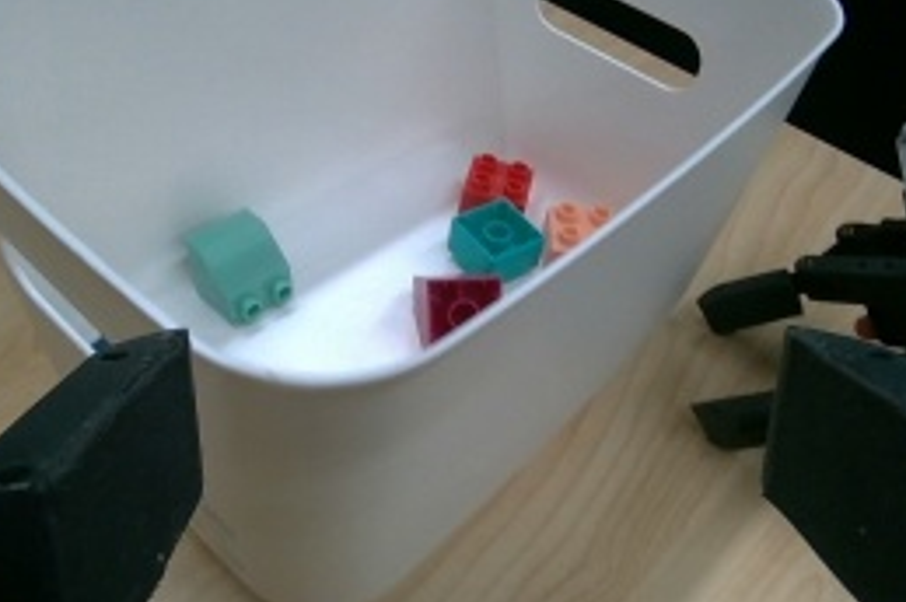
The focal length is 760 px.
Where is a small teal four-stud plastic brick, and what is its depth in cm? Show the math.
Location: (236, 260)
Edge pixels: (215, 222), (261, 313)
Size in the image = √((261 − 215)² + (313 − 222)²) = 102 px
Physical size ≈ 4.2 cm
Distance = focal length × physical size / size in the image = 760 × 4.2 / 102 = 31.3 cm
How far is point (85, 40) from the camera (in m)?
0.244
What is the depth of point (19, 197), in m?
0.157
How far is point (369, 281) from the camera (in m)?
0.350
